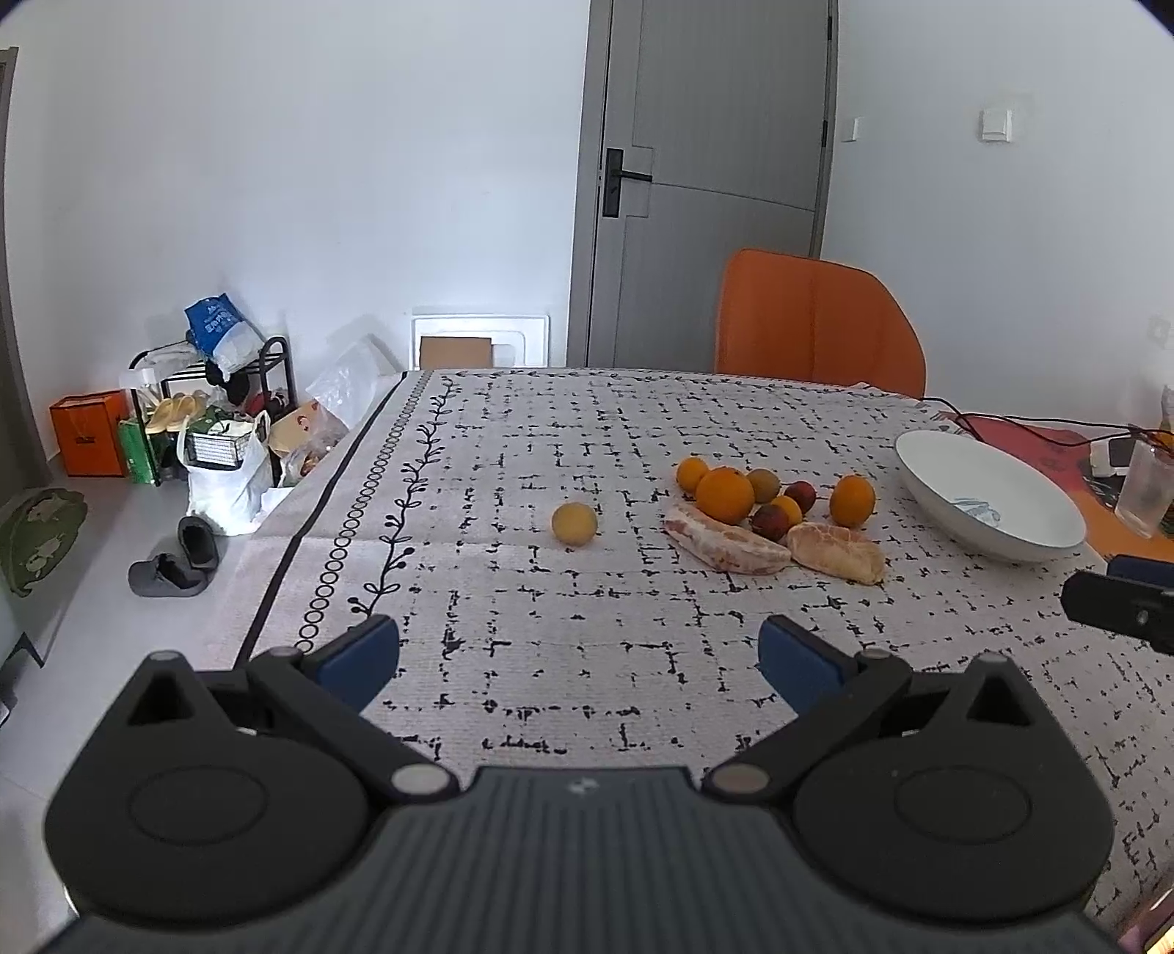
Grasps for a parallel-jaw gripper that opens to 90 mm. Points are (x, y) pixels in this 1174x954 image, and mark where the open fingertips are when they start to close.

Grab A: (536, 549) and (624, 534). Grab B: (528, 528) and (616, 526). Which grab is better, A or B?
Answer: B

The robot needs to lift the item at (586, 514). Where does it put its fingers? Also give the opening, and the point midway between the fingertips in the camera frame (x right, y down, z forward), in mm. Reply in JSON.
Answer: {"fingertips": [[530, 540], [613, 522]], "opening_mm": 57, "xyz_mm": [-6, 26, 342]}

